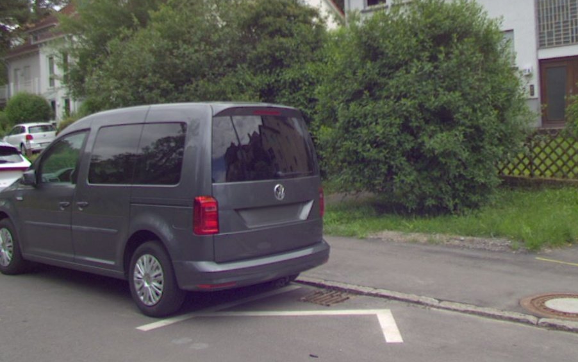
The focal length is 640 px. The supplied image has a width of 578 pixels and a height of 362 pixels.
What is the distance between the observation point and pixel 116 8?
28686 mm

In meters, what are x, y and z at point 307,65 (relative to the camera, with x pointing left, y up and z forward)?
(-0.37, 2.24, 12.66)

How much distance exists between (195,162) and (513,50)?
6.70 m

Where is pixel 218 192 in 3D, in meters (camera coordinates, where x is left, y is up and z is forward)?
(0.55, -0.09, 5.03)

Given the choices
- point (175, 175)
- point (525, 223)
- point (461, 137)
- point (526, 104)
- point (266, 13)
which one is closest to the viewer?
point (175, 175)

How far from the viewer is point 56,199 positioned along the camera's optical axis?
6.38 meters

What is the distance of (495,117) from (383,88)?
172 centimetres

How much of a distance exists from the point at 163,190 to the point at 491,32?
6655 millimetres

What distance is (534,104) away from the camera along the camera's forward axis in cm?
1046

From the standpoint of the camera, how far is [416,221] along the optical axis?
8630mm

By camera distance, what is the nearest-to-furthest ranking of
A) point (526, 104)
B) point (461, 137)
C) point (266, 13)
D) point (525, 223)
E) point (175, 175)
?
point (175, 175) → point (525, 223) → point (461, 137) → point (526, 104) → point (266, 13)

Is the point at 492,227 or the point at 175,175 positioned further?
the point at 492,227

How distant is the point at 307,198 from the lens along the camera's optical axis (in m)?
5.71

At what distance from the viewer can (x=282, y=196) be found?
216 inches

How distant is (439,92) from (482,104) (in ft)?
2.56

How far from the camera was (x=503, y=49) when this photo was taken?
34.9 feet

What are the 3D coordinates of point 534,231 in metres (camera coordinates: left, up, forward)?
(-2.83, -0.56, 7.40)

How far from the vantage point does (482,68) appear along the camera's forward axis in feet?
30.9

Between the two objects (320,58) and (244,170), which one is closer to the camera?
(244,170)

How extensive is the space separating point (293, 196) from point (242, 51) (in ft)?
26.7

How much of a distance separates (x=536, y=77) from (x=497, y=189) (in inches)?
74.1

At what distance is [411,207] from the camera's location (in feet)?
31.6

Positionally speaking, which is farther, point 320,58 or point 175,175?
point 320,58
